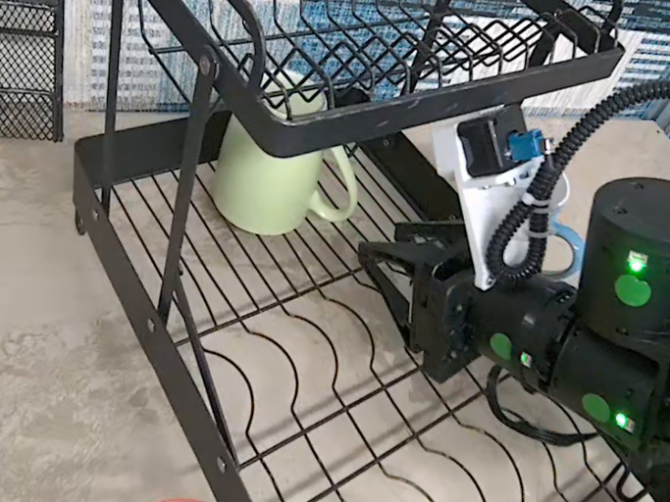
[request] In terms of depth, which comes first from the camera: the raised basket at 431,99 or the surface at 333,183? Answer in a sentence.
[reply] Between the raised basket at 431,99 and the surface at 333,183, the one more in the foreground is the raised basket at 431,99.
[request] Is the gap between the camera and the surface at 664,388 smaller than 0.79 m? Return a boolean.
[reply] true
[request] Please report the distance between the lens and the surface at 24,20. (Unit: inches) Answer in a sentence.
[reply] The distance from the camera to the surface at 24,20 is 19.8 in.
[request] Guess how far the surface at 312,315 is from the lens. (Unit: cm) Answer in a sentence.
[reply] The surface at 312,315 sits 51.7 cm from the camera.
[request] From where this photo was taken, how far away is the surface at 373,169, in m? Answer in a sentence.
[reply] From the viewpoint of this photo, the surface at 373,169 is 0.642 m away.
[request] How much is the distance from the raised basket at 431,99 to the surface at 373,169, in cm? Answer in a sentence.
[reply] The raised basket at 431,99 and the surface at 373,169 sit about 33.6 cm from each other.
